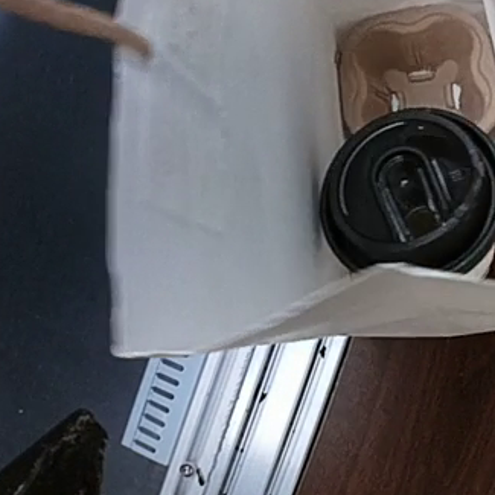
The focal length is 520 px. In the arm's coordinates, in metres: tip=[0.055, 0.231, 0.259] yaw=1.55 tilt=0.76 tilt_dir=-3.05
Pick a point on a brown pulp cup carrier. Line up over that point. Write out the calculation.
Brown pulp cup carrier: at (410, 57)
Going straight down, the gripper lands at: (348, 378)
Error right in the picture ≈ 0.056 m
Error up in the picture ≈ 0.232 m
Picture right, in the arm's axes = (cos(yaw), sin(yaw)) = (cos(1.55), sin(1.55)) = (0.021, 1.000)
Picture up, in the arm's axes = (-sin(yaw), cos(yaw)) = (-1.000, 0.021)
Move = error right × picture right + error up × picture up = 0.056 × (0.021, 1.000) + 0.232 × (-1.000, 0.021) = (-0.231, 0.061) m
Target = tip + move = (0.055, 0.231) + (-0.231, 0.061) = (-0.176, 0.292) m
Distance to move = √((-0.231)² + 0.061²) = 0.239 m
Lined up already (within 0.02 m)? 0.239 ≥ 0.02, so no
